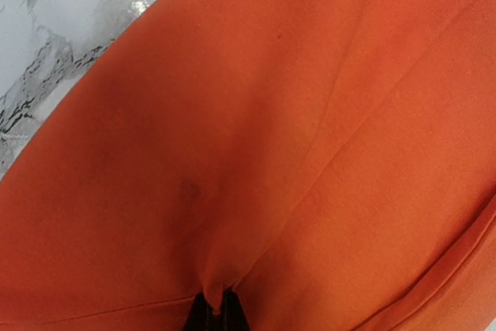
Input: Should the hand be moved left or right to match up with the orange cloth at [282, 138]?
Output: right
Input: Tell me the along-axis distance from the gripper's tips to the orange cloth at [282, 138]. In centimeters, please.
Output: 2.2 centimeters
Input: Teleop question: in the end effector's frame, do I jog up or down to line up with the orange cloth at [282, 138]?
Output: up
